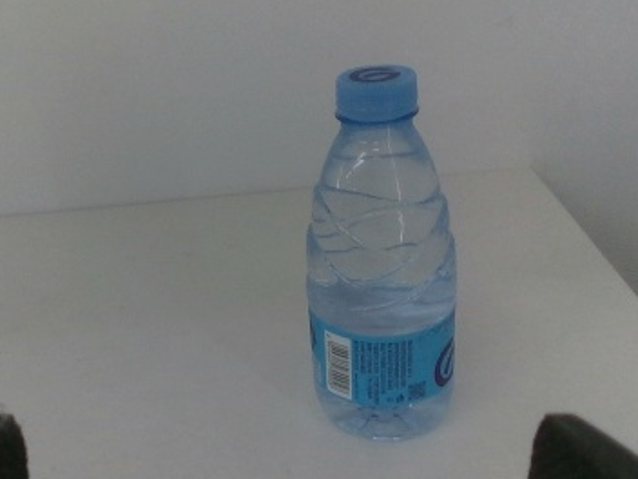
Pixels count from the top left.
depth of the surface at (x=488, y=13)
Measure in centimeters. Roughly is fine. Roughly 60 centimeters.
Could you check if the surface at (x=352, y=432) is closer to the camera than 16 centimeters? no
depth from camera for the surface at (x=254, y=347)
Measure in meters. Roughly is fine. It's roughly 0.46 meters from the lens.
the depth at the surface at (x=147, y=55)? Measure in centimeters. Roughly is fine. Around 59 centimeters.
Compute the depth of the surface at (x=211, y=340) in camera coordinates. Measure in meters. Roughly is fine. Roughly 0.46 meters.
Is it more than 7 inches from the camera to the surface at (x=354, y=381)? yes
